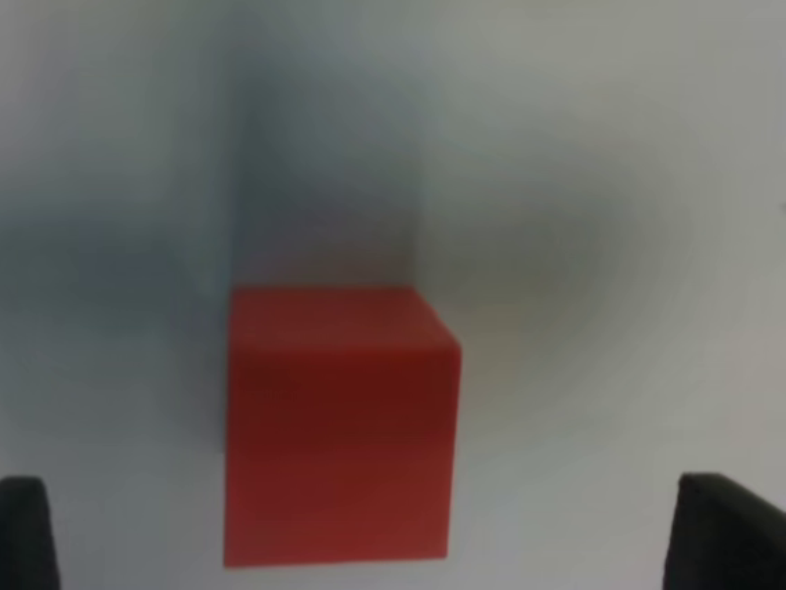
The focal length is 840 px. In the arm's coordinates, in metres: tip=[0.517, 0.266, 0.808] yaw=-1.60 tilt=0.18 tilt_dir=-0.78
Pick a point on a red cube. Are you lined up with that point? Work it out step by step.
Red cube: pixel (337, 424)
Going straight down, the gripper lands at: (357, 446)
Gap right in the image ≈ -0.003 m
Gap up in the image ≈ 0.004 m
Image right, in the arm's axes = (cos(yaw), sin(yaw)) = (cos(-1.60), sin(-1.60)) = (-0.029, -1.000)
Image up, in the arm's axes = (-sin(yaw), cos(yaw)) = (1.000, -0.029)
Move = gap right * image right + gap up * image up = -0.003 * (-0.029, -1.000) + 0.004 * (1.000, -0.029) = (0.004, 0.003) m
Goal = tip + move = (0.517, 0.266) + (0.004, 0.003) = (0.521, 0.269) m
Length of the move = sqrt(0.004^2 + 0.003^2) = 0.005 m
Lined up (within 0.02 m)? 0.005 < 0.02, so yes
